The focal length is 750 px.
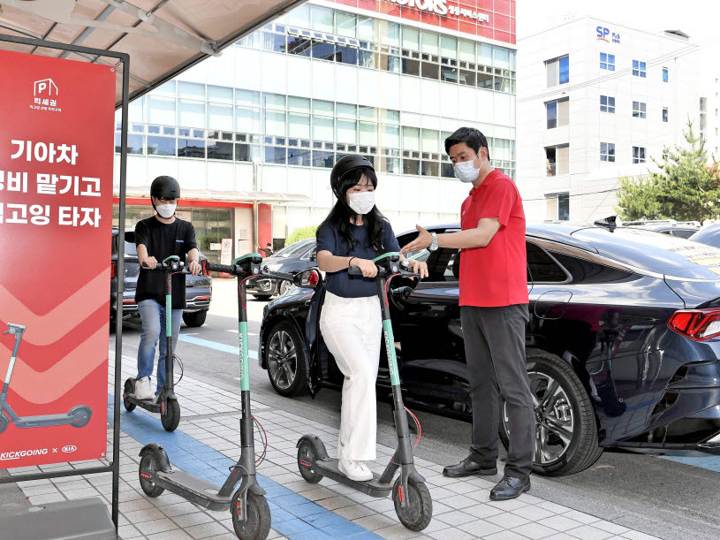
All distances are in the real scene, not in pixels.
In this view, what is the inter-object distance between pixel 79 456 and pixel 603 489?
9.62 feet

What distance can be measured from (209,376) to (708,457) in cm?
521

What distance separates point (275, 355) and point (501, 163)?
113 ft

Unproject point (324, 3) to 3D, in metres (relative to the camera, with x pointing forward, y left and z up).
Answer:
(33.44, 1.57, 11.92)

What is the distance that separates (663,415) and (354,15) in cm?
3283

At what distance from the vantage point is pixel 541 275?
15.9 ft

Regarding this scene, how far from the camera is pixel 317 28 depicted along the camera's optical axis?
109 feet

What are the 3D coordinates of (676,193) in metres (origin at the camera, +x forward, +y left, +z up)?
(39.21, -16.69, 4.01)

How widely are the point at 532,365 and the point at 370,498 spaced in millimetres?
1279

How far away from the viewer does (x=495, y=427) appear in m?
4.59

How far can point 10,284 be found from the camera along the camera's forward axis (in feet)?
10.9

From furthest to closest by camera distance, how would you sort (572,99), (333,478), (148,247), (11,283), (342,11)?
1. (572,99)
2. (342,11)
3. (148,247)
4. (333,478)
5. (11,283)

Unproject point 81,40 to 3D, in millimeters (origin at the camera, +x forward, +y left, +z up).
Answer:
(6422, 2374, 1960)

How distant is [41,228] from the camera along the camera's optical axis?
337 cm

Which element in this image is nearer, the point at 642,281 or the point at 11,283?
the point at 11,283

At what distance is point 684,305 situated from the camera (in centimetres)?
399

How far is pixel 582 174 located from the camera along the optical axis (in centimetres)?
5835

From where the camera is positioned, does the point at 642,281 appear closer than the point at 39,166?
No

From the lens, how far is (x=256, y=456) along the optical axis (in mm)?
4875

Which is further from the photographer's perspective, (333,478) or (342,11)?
(342,11)

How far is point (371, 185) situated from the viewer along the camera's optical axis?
161 inches

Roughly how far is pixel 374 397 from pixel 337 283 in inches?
25.5

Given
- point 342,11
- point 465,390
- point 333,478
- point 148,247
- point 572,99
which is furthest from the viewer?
point 572,99
